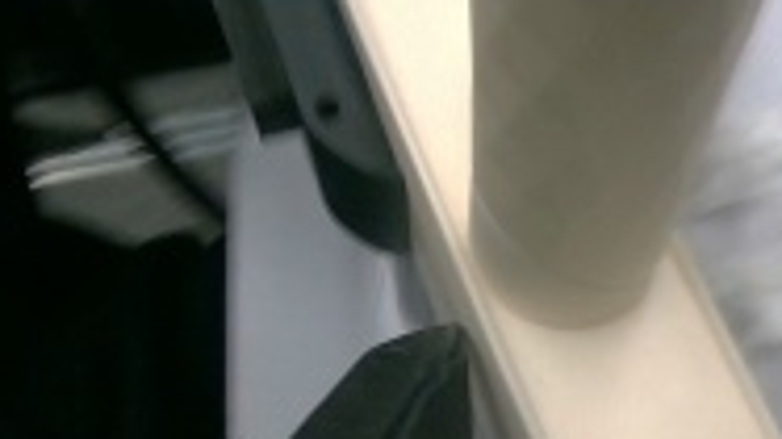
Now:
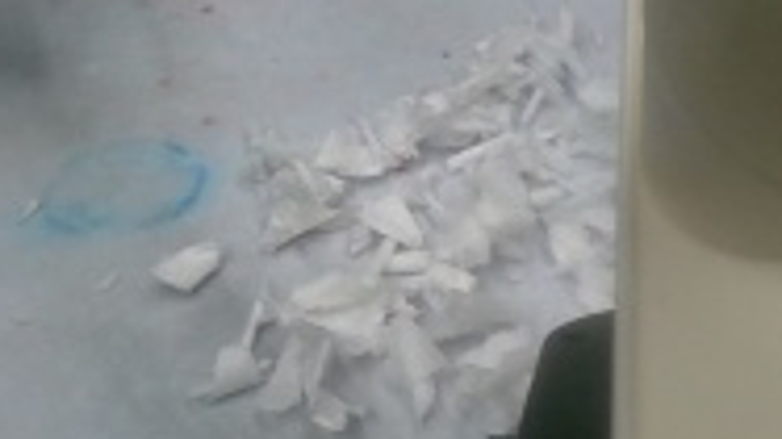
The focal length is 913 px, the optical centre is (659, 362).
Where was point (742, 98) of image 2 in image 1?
moved
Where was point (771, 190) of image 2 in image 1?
moved
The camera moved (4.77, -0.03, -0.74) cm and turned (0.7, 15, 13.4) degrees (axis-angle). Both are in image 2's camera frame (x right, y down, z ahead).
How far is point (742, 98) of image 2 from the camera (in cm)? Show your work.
In image 1: it moved, so can't triangulate
Depth by eye ≈ 9.0 cm
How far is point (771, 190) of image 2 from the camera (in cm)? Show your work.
In image 1: it moved, so can't triangulate
Depth by eye ≈ 9.6 cm
